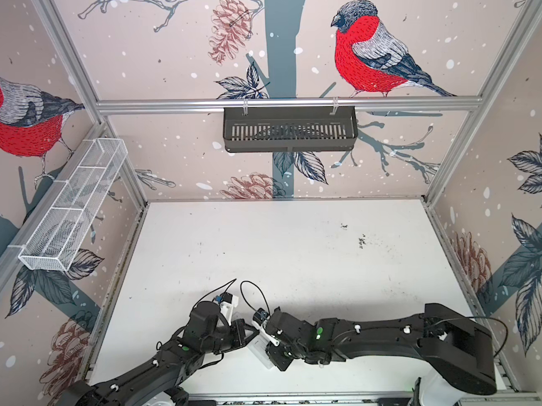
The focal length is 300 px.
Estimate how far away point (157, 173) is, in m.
1.203
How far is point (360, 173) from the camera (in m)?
1.205
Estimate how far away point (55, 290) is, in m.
0.807
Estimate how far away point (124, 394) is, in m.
0.473
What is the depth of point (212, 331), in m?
0.703
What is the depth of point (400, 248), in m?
1.089
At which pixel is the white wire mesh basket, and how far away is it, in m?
(55, 240), 0.729 m
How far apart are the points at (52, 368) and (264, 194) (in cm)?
88.9
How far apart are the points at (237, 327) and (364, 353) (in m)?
0.320
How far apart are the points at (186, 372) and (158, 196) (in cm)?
84.4
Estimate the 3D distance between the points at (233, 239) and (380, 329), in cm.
69.8
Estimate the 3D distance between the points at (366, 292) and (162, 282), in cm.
67.4
